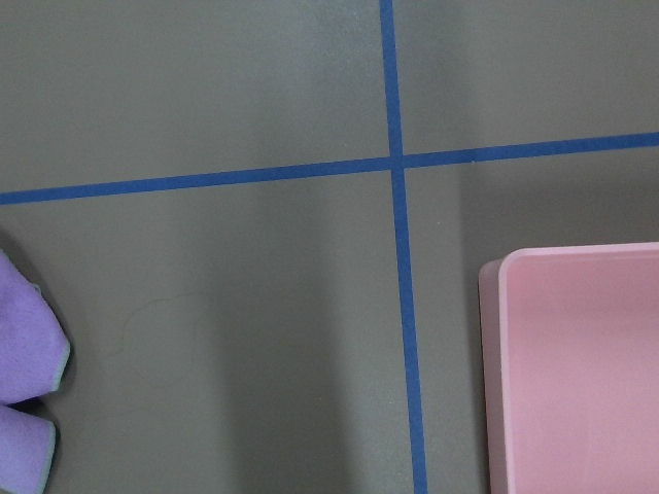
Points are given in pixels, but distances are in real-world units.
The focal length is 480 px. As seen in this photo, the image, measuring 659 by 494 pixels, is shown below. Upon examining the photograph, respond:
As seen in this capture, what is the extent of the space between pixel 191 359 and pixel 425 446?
19.5 centimetres

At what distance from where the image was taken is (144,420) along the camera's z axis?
38.5cm

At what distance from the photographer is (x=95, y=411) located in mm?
390

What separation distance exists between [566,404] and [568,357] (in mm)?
35

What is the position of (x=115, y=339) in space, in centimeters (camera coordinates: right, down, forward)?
(-17.5, 7.6, 38.8)

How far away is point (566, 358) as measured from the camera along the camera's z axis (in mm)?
351

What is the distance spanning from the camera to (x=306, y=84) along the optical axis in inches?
14.74

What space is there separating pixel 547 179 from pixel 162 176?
30.0cm

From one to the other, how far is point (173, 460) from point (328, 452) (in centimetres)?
12.6

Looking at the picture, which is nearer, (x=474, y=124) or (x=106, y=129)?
(x=474, y=124)

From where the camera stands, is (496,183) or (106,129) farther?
(106,129)

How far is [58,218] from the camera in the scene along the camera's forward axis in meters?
0.394

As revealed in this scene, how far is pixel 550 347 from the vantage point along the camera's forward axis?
1.154 ft

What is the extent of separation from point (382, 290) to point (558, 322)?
0.131 m

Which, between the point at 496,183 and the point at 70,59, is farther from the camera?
the point at 70,59

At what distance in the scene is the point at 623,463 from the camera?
13.59 inches

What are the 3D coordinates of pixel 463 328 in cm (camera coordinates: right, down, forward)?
(10.1, 6.3, 36.1)

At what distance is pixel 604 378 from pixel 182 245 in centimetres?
33.6

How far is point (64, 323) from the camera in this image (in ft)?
1.290

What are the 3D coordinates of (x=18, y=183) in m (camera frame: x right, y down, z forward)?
(-0.262, -0.052, 0.398)

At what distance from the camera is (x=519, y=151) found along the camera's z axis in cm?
35.8
